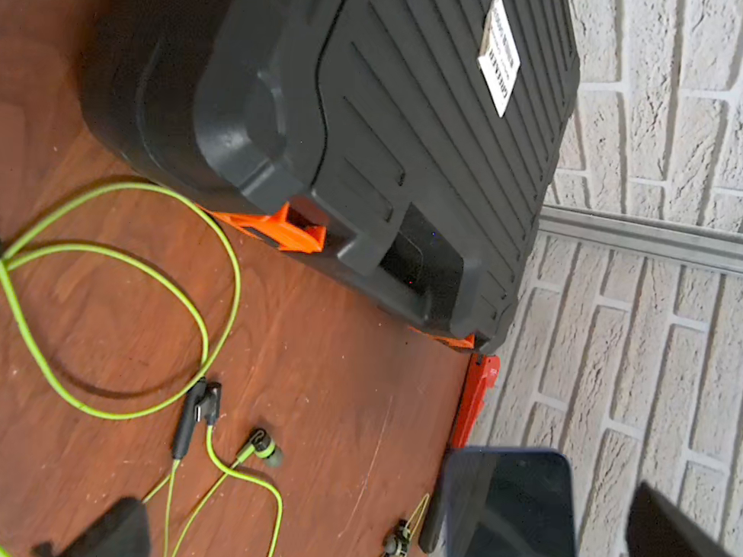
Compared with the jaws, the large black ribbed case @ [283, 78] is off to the left.
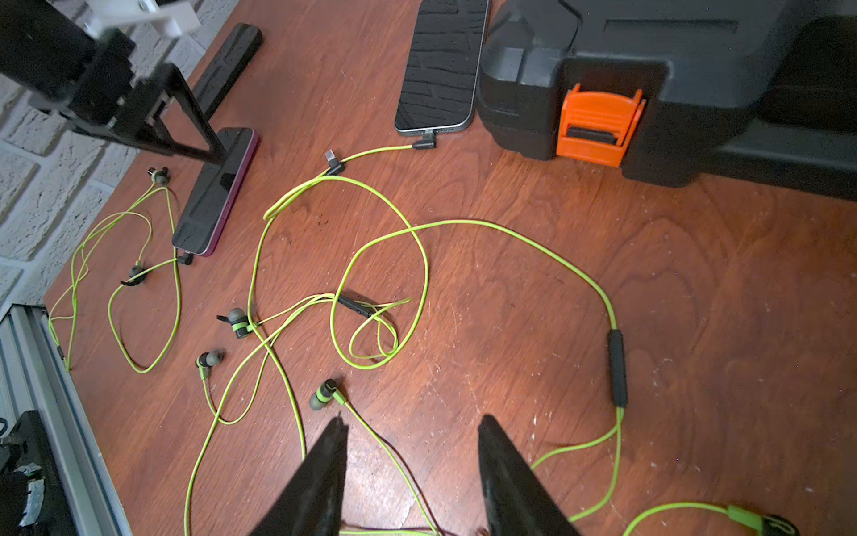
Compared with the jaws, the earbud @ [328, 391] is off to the left.
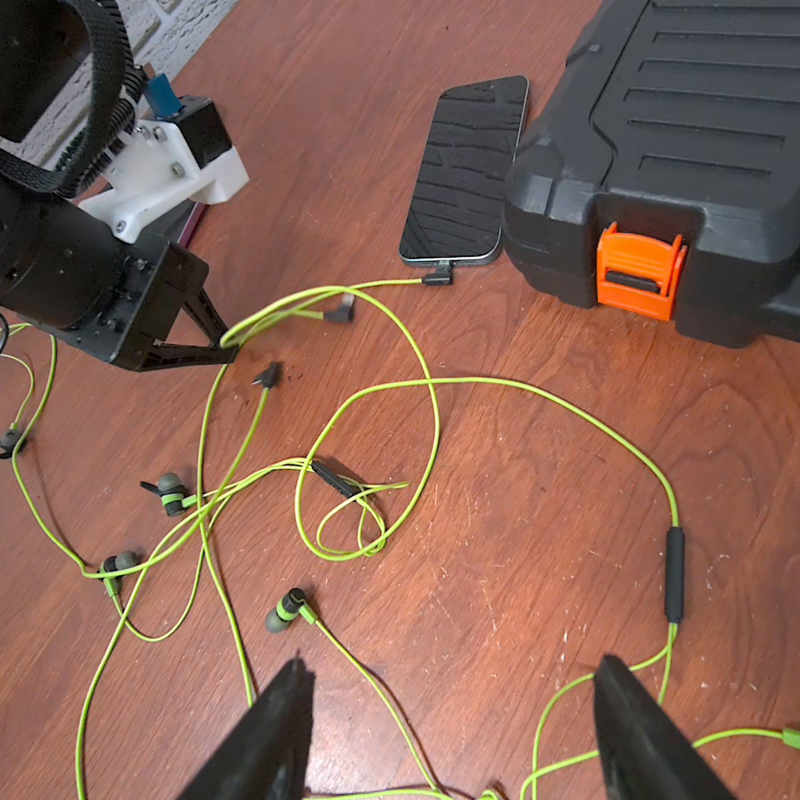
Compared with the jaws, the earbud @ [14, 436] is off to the left.
